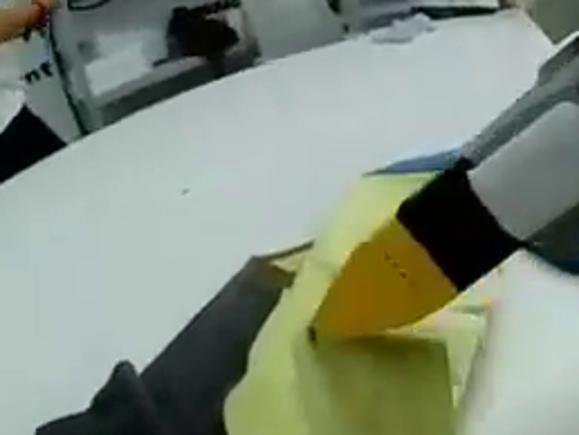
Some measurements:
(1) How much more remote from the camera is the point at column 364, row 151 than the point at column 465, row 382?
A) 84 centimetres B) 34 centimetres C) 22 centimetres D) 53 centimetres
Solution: B
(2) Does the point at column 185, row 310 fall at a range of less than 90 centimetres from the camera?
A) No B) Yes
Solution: B
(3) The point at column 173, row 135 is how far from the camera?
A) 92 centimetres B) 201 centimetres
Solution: A
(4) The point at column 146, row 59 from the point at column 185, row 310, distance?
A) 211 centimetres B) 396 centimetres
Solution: A
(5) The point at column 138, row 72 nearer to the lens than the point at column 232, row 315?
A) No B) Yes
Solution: A
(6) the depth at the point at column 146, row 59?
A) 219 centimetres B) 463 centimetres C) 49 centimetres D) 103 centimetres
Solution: A
